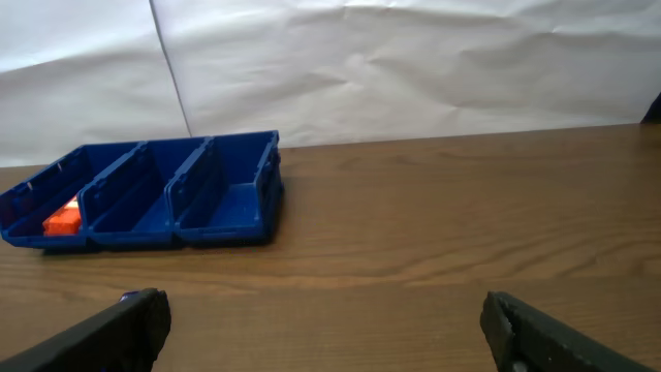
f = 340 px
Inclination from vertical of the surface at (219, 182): 3°
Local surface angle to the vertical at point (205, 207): 2°
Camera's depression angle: 30°
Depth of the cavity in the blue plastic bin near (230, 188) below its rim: 8.1 centimeters
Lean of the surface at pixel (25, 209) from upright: 5°
